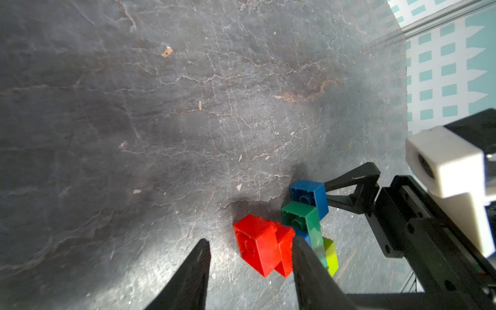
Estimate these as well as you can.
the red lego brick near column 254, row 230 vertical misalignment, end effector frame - down 1.1 inches
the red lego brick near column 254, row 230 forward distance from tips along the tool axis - 1.4 inches
